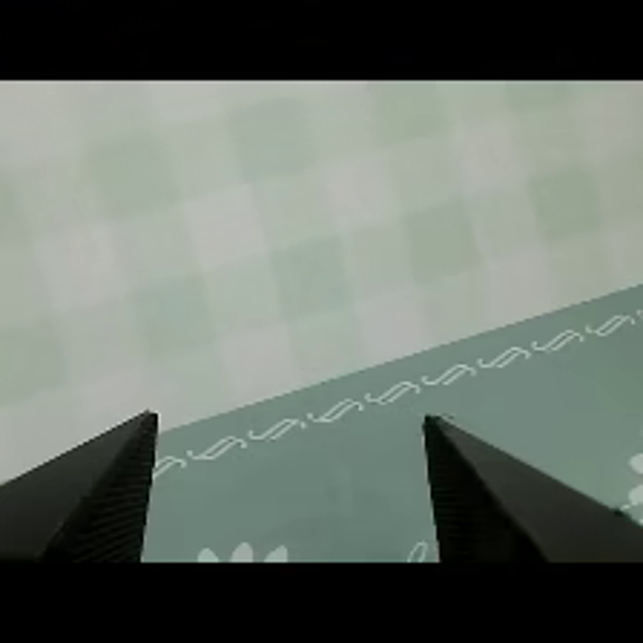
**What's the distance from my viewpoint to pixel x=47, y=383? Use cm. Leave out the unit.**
36.5

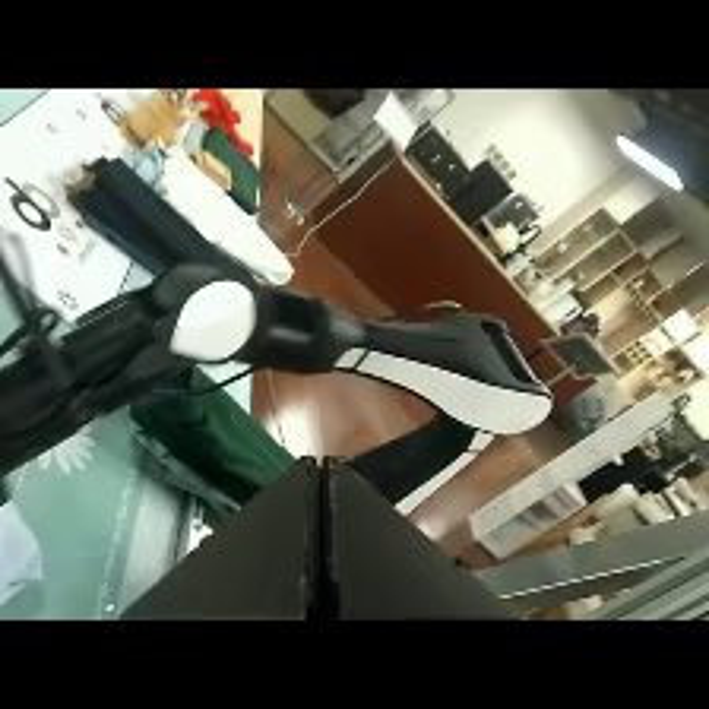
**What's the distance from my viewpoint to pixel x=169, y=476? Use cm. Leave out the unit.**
78.0

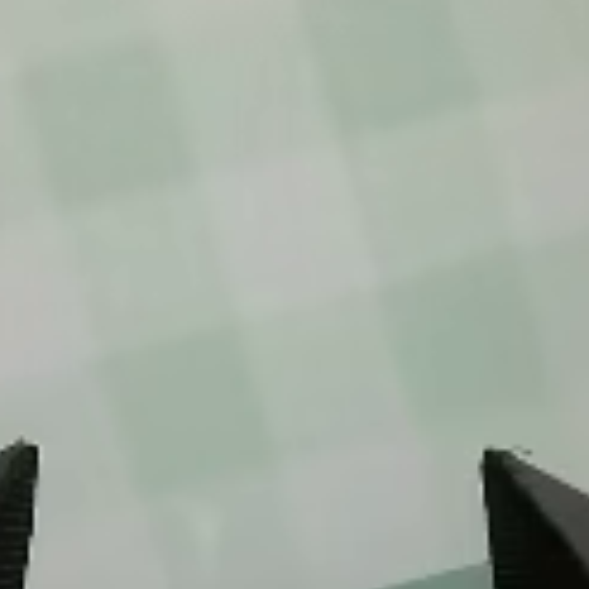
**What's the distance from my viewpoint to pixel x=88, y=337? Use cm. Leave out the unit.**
30.8

